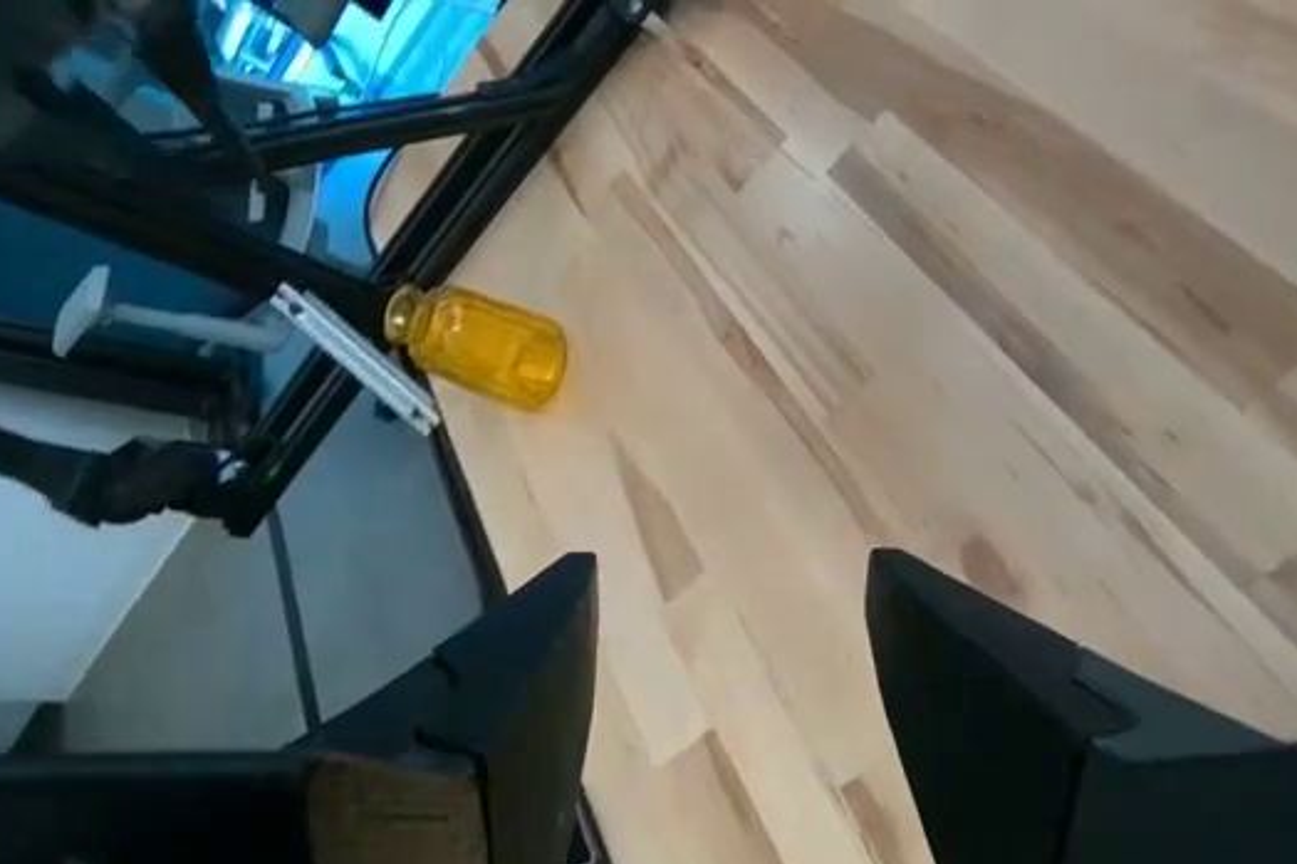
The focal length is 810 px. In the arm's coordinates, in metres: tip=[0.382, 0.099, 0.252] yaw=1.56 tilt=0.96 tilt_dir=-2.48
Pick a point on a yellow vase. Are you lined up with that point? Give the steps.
Yellow vase: pixel (478, 342)
Where the gripper would land if lowered straight down: (1159, 676)
Error right in the image ≈ -0.312 m
Error up in the image ≈ 0.203 m
Image right, in the arm's axes = (cos(yaw), sin(yaw)) = (cos(1.56), sin(1.56)) = (0.011, 1.000)
Image up, in the arm's axes = (-sin(yaw), cos(yaw)) = (-1.000, 0.011)
Move = error right × image right + error up × image up = -0.312 × (0.011, 1.000) + 0.203 × (-1.000, 0.011) = (-0.206, -0.310) m
Goal = tip + move = (0.382, 0.099) + (-0.206, -0.310) = (0.176, -0.211) m
Distance to move = √((-0.206)² + (-0.310)²) = 0.372 m
Lined up (within 0.02 m)? 0.372 ≥ 0.02, so no
